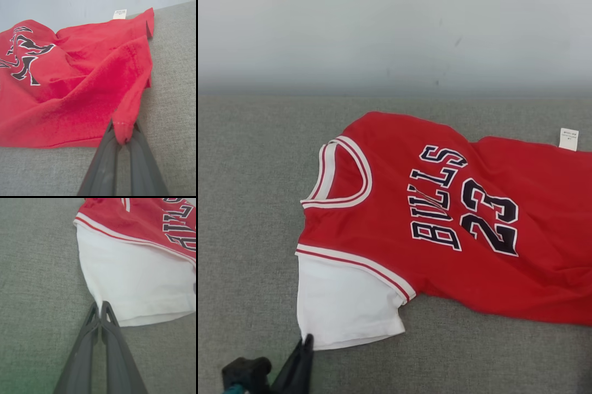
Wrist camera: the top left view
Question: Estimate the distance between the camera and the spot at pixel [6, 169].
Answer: 136 millimeters

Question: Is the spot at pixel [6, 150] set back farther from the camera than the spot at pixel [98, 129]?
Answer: yes

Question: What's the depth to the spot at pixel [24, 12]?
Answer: 544 millimeters

